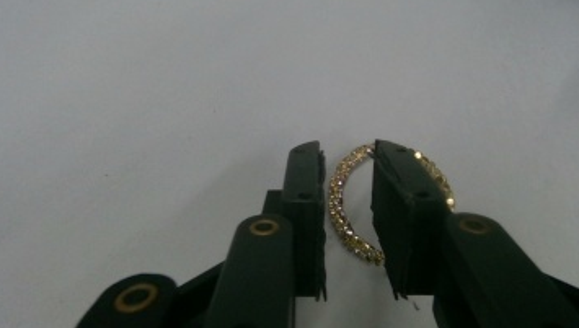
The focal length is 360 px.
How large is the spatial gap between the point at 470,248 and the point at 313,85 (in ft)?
0.303

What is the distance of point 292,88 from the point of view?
13.8 cm

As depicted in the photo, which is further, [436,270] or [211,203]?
[211,203]

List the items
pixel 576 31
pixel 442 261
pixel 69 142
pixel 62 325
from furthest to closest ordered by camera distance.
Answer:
1. pixel 576 31
2. pixel 69 142
3. pixel 62 325
4. pixel 442 261

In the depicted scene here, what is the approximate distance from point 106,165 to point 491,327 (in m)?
0.120

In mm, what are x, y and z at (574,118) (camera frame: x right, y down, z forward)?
(116, -18, 135)

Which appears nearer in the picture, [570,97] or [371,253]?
[371,253]

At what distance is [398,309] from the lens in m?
0.107

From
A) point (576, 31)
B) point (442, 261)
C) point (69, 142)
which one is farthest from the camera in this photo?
point (576, 31)

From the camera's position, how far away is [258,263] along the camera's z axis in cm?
6.2

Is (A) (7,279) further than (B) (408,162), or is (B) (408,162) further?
(A) (7,279)

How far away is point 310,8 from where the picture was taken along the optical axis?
0.155m

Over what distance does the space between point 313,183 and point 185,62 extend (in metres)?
0.089

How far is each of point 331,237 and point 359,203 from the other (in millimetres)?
15

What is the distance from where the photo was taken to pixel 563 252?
11.4 centimetres

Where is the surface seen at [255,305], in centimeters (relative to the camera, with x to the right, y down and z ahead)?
(-0.5, 2.1, 5.3)

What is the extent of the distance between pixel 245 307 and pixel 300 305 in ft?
0.195

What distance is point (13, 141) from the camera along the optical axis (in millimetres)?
127

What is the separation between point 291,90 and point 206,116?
3.4 centimetres

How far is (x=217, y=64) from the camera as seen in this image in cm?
14.2

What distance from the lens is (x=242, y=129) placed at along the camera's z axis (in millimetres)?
131

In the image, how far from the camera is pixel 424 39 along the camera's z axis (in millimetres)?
149

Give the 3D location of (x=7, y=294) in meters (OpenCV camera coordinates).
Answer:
(-0.082, 0.038, 0.108)
